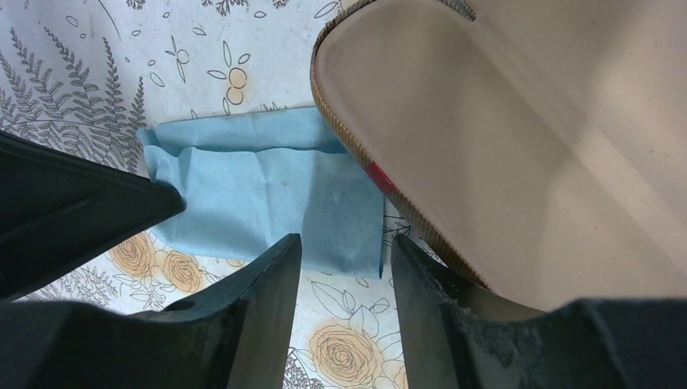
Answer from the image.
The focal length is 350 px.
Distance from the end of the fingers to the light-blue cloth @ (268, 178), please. 4.8 cm
